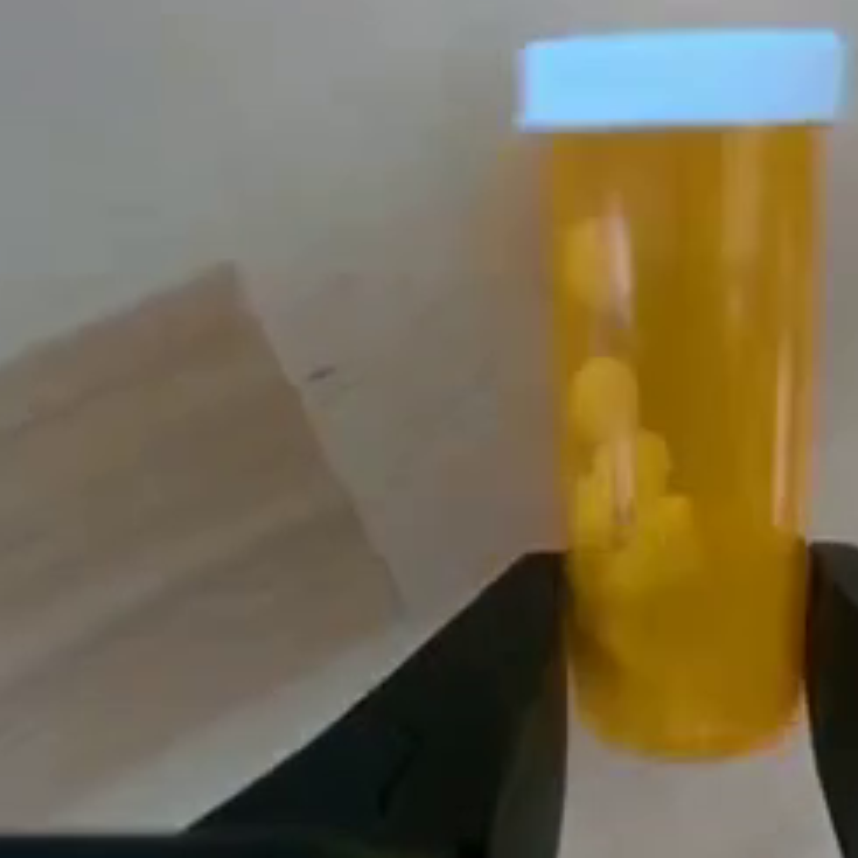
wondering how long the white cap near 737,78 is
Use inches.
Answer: 1.0
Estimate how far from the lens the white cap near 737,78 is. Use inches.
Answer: 3.2
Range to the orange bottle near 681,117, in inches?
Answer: 3.3
